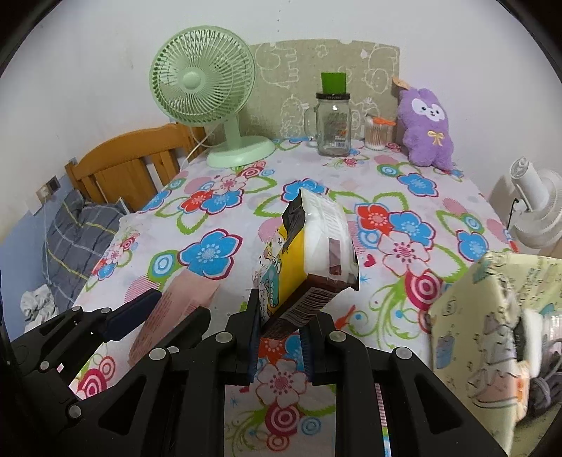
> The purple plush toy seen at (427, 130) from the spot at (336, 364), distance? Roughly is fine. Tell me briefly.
Roughly 50 centimetres.
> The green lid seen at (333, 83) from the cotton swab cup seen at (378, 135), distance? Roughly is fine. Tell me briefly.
Roughly 17 centimetres.
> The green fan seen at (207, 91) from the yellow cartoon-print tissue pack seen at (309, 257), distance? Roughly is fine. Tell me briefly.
Roughly 38 centimetres.
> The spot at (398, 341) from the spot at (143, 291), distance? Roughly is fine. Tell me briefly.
Roughly 29 centimetres.
